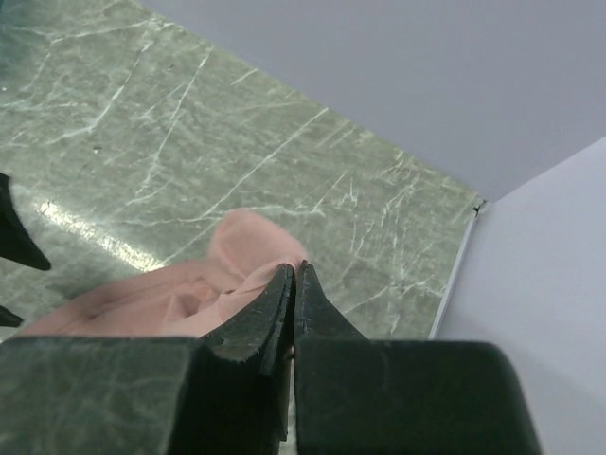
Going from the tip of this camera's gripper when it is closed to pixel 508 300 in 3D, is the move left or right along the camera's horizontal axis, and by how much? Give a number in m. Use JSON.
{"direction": "right", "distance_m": 0.276}

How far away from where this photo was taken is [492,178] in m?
0.65

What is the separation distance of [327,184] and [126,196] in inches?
12.56

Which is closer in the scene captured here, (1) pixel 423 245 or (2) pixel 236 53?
(1) pixel 423 245

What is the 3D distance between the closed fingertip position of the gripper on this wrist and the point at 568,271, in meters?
0.41

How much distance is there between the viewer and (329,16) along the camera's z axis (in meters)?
0.54

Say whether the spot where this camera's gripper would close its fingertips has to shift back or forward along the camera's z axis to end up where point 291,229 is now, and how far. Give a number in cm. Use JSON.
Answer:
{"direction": "forward", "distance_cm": 45.1}

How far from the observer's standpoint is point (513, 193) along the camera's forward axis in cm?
64.6

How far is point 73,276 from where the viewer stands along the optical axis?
513mm

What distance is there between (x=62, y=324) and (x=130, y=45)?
1.571ft

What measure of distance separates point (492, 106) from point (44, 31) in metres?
0.74

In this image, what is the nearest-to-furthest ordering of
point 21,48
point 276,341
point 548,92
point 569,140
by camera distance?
point 276,341 < point 548,92 < point 569,140 < point 21,48

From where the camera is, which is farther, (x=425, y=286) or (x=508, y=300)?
(x=425, y=286)

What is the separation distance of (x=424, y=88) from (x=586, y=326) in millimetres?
381

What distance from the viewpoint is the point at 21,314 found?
1.594ft

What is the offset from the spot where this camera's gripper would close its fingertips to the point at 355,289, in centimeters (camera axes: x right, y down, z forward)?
(7.7, 8.2, 44.0)

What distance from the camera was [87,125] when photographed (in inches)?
23.14

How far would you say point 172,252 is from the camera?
550mm

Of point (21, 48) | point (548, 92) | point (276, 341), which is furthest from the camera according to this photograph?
point (21, 48)

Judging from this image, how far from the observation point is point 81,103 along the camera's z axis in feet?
1.96

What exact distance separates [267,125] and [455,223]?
14.88 inches

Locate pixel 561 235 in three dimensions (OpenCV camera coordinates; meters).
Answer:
(0.322, 0.013, 0.474)

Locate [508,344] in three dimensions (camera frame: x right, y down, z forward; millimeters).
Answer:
(245, 146, 455)

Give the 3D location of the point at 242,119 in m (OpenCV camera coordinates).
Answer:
(-0.117, -0.184, 0.648)

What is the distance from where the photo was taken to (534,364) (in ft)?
1.32

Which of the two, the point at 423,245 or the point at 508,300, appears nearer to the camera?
the point at 508,300

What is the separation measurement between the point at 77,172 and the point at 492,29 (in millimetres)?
609
